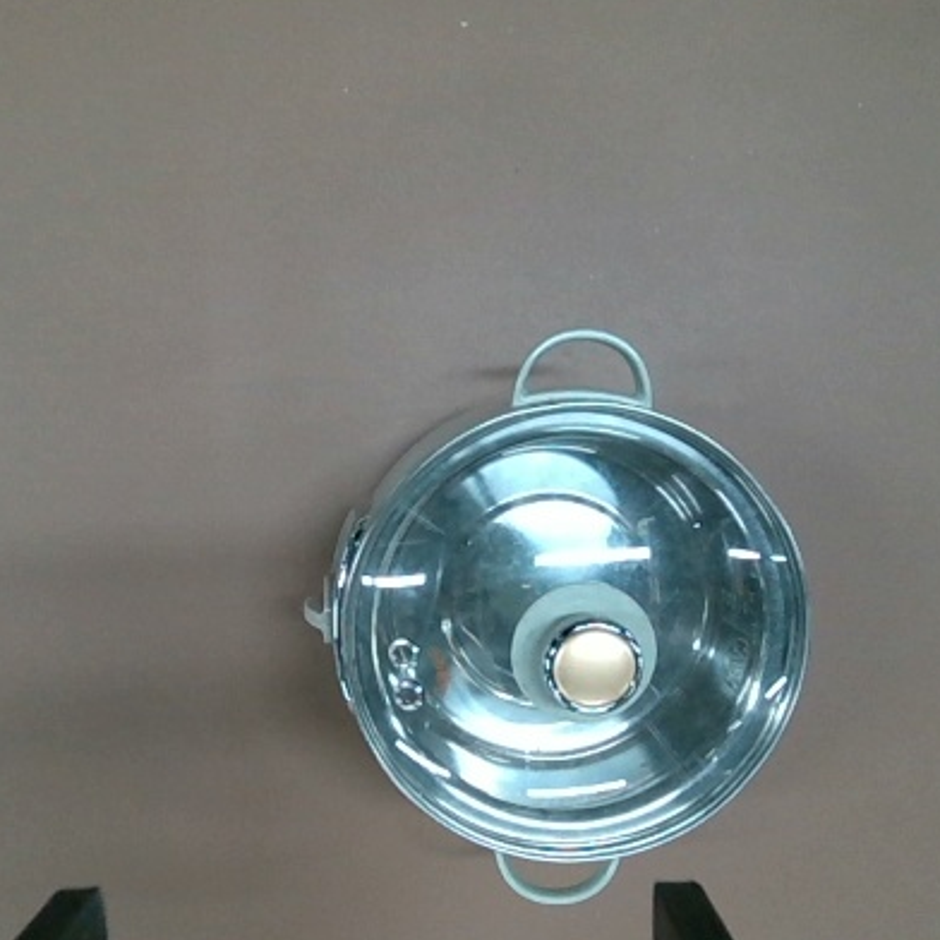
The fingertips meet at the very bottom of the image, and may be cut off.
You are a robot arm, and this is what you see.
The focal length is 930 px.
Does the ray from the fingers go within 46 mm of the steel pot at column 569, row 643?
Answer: no
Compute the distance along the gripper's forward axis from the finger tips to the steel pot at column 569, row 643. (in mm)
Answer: 248 mm
